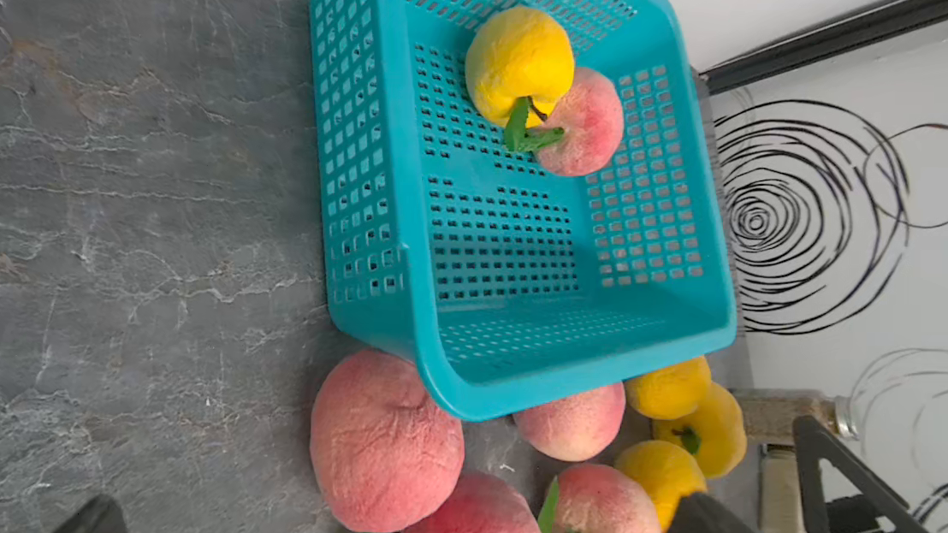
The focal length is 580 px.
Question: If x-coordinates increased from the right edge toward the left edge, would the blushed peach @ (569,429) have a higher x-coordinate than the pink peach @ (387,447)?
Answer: no

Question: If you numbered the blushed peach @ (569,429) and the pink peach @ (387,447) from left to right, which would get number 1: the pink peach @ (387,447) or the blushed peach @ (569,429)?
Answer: the pink peach

